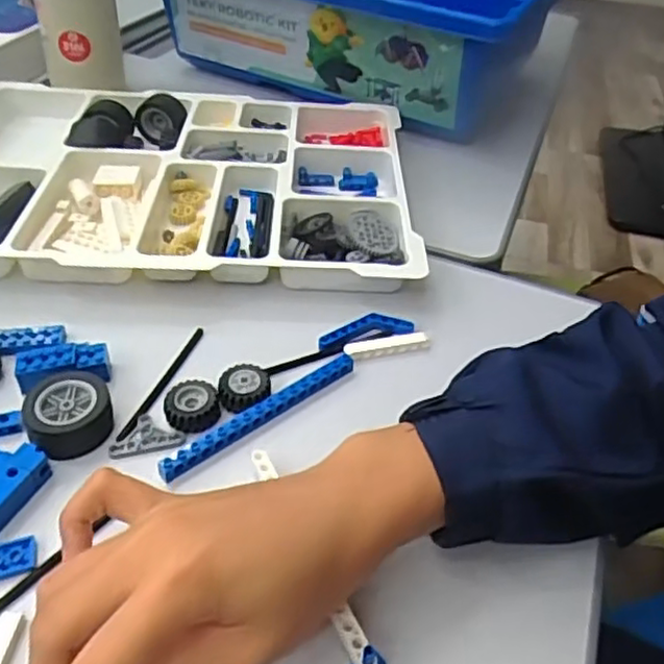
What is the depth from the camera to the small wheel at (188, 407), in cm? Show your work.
Opposite edges: (163, 407), (221, 407)
Actual span across the line of sight ≈ 3.2 cm
Apparent span = 221 − 163 = 58 px
Focal length ≈ 690 px
Distance from the camera = focal length × actual span / apparent span = 690 × 3.2 / 58 = 38.1 cm
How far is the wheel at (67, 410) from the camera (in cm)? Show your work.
Opposite edges: (21, 415), (113, 415)
Actual span across the line of sight ≈ 4.9 cm
Apparent span = 113 − 21 = 92 px
Distance from the camera = focal length × actual span / apparent span = 690 × 4.9 / 92 = 36.8 cm
